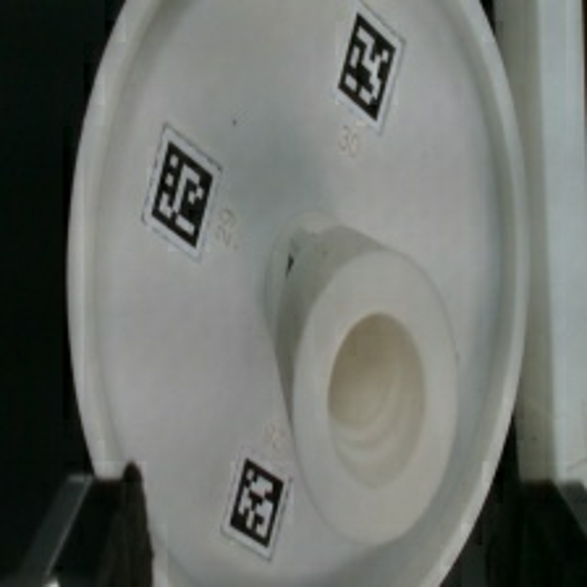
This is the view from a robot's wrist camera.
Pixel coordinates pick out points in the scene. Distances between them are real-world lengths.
The segment joining point (169,284) and point (528,265) has a length of 17cm.
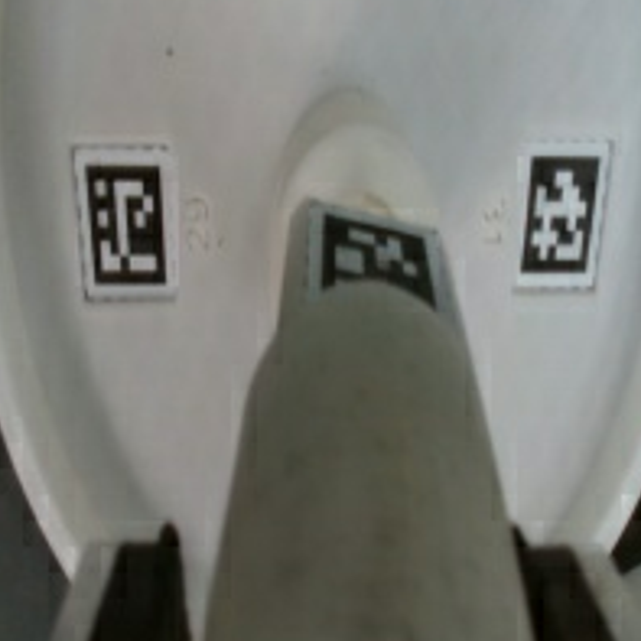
The segment joining point (590,148) and point (294,141) has a length of 9cm.
